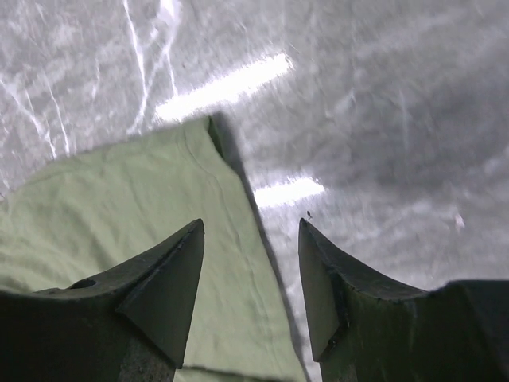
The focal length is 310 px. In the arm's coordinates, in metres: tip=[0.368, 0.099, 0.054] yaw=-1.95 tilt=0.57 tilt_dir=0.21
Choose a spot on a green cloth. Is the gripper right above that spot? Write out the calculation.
Green cloth: pixel (98, 207)
Where the gripper would land: (276, 193)
Gap right in the image ≈ -0.142 m
Gap up in the image ≈ -0.031 m
Image right, in the arm's axes = (cos(yaw), sin(yaw)) = (cos(-1.95), sin(-1.95)) = (-0.370, -0.929)
Image up, in the arm's axes = (-sin(yaw), cos(yaw)) = (0.929, -0.370)
Move = gap right · image right + gap up · image up = -0.142 · (-0.370, -0.929) + (-0.031) · (0.929, -0.370) = (0.024, 0.143) m
New position = tip + move = (0.368, 0.099) + (0.024, 0.143) = (0.392, 0.242) m
Distance to move = √(0.024² + 0.143²) = 0.145 m
Lined up (within 0.02 m)? 0.145 ≥ 0.02, so no
